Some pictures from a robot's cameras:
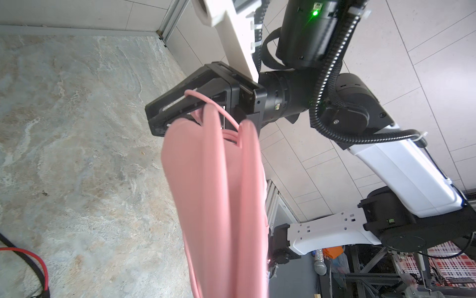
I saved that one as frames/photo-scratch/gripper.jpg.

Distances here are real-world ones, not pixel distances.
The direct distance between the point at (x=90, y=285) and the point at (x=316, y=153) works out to 0.723 metres.
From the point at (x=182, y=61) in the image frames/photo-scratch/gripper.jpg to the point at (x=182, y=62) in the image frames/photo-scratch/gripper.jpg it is 0.002 metres.
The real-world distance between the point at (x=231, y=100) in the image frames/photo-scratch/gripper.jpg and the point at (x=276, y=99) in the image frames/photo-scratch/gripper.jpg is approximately 0.062 metres.
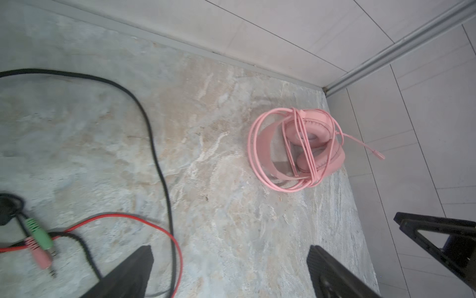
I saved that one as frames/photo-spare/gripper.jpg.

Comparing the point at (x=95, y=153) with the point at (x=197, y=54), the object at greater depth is the point at (x=197, y=54).
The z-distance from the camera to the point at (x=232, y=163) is 0.329 metres.
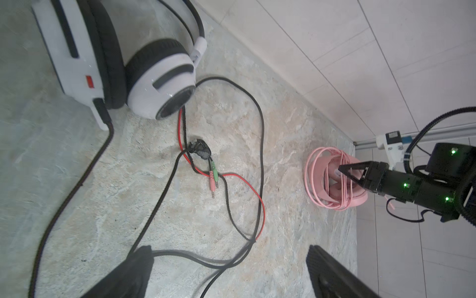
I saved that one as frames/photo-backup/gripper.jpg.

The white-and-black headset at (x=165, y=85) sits 0.185 metres from the camera.
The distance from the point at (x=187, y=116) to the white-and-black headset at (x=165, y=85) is 0.107 metres.
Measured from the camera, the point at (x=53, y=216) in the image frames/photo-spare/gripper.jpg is 0.187 metres away.
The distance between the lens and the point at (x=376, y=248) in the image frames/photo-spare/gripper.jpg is 0.558 metres.
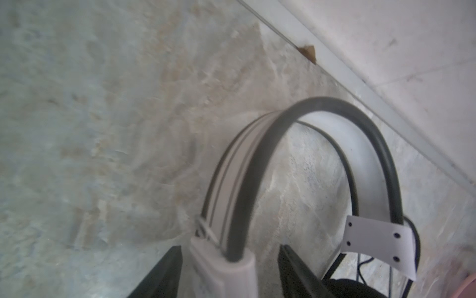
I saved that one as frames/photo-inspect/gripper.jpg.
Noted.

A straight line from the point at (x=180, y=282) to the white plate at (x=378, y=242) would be 0.138 metres long.
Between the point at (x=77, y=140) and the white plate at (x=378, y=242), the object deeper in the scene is the white plate at (x=378, y=242).
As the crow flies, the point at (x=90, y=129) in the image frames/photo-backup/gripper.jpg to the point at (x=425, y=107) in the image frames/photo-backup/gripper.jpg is 0.851 metres.
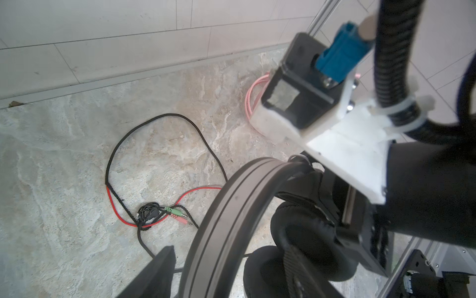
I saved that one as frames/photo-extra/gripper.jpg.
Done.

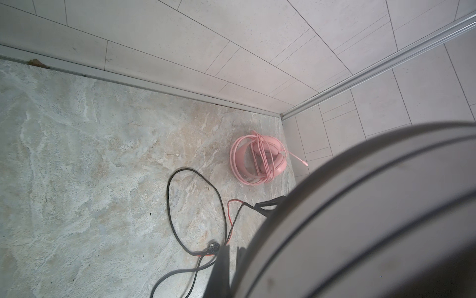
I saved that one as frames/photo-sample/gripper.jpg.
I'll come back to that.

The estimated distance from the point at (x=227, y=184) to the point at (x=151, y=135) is 0.263 metres.
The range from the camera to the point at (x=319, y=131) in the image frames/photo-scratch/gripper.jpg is 0.206 metres.
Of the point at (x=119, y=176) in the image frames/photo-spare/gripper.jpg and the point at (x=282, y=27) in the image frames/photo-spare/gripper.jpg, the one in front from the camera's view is the point at (x=119, y=176) in the image frames/photo-spare/gripper.jpg.
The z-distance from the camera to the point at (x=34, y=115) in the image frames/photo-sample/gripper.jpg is 0.301 metres.
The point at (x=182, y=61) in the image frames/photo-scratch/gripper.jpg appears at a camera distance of 0.696 metres.
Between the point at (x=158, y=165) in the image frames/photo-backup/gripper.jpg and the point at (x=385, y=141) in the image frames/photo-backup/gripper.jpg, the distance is 0.521 metres.
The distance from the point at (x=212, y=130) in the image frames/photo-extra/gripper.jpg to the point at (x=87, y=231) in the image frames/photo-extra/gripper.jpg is 0.299 metres.
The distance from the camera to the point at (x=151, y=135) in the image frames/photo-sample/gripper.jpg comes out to 0.426 metres.
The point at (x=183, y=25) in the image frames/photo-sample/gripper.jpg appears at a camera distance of 0.350 metres.
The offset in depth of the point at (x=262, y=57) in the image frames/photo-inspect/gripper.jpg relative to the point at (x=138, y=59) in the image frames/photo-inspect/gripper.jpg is 0.029 metres.
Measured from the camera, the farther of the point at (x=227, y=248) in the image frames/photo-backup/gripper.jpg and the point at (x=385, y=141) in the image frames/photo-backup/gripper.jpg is the point at (x=385, y=141) in the image frames/photo-backup/gripper.jpg.
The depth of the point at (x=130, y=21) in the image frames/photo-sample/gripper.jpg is 0.321 metres.
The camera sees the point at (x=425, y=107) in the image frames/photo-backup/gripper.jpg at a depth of 0.517 metres.
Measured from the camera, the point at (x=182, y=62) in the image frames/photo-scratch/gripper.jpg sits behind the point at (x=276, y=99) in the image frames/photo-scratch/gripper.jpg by 0.505 metres.
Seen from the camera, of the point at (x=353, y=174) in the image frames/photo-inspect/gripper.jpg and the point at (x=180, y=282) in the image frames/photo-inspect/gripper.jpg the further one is the point at (x=353, y=174) in the image frames/photo-inspect/gripper.jpg.
